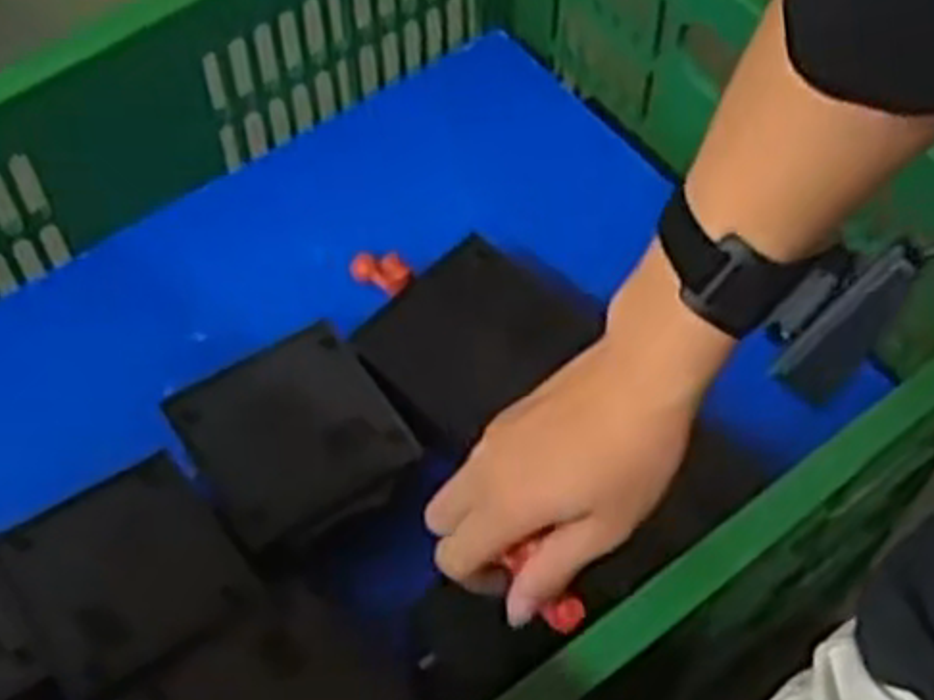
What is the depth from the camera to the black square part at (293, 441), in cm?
72.8
